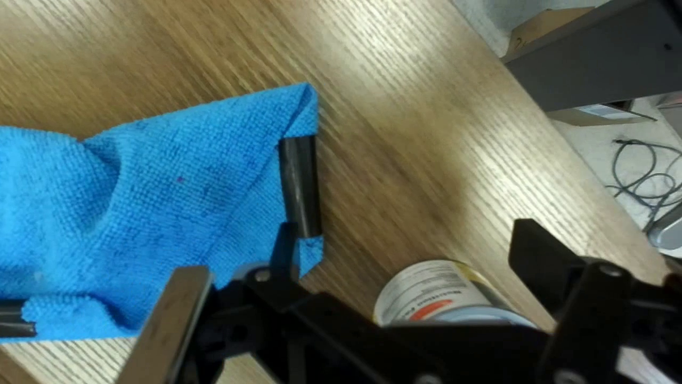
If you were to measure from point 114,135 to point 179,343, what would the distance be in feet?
0.42

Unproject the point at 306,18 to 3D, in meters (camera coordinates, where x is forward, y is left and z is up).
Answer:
(0.182, 0.016, 0.081)

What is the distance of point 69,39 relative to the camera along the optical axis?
0.18 meters

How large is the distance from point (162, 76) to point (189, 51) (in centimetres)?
1.8

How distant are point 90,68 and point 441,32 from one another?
0.547 ft

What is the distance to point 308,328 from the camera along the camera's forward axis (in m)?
0.09

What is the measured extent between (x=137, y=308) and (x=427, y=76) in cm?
17.5

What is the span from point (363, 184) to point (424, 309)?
0.222ft

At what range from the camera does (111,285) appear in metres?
0.18

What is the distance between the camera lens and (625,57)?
33.5 centimetres

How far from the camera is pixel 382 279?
0.20 metres

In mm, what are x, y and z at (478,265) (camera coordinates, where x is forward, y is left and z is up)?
(196, -69, -37)

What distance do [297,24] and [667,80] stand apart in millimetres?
313

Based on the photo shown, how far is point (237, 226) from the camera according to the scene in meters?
0.19

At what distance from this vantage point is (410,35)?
18.3 centimetres

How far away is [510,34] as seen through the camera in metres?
0.88

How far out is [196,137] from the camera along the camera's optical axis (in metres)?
0.17

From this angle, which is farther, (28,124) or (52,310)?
(28,124)

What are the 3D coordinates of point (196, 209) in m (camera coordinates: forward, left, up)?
(0.176, 0.065, -0.008)

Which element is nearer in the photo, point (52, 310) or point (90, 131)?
point (52, 310)
